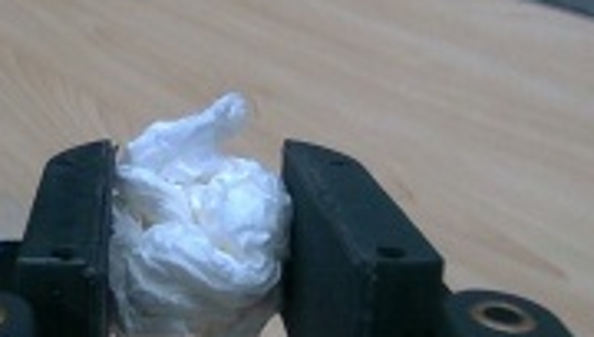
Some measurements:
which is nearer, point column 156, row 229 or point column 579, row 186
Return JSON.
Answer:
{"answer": "point column 156, row 229"}
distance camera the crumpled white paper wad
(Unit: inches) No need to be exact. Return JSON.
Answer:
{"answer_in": 4}
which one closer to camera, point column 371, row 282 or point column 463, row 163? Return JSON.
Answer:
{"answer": "point column 371, row 282"}
